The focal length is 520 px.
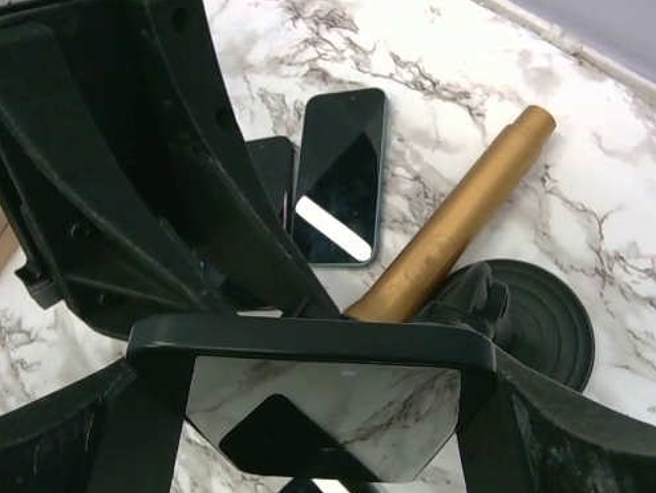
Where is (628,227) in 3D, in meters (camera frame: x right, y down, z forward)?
(0.197, -0.012, 0.334)

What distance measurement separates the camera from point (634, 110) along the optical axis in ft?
1.165

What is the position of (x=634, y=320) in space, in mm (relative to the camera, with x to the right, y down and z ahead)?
(191, 46, 317)

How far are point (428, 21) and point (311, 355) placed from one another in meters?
0.412

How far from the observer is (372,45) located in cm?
44.9

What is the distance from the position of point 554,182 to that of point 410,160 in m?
0.106

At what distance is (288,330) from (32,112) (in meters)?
0.097

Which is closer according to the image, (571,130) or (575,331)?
(575,331)

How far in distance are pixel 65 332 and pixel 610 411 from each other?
49.2cm

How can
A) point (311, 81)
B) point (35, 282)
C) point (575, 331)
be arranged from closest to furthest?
point (35, 282), point (575, 331), point (311, 81)

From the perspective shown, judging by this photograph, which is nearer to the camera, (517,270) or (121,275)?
(121,275)

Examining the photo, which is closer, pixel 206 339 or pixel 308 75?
pixel 206 339

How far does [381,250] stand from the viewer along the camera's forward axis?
39.0cm

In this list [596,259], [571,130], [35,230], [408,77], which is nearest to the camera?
[35,230]

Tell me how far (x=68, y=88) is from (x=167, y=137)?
0.147 feet

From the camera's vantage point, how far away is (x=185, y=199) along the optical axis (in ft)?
0.659

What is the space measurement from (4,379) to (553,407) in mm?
539

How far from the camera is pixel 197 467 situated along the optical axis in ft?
1.291

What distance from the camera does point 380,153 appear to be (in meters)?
0.404

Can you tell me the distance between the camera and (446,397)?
0.340ft

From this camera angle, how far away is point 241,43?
504 mm

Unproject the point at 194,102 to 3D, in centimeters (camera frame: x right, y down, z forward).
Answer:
(-4.3, -4.6, 17.0)

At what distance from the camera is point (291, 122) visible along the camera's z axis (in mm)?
455
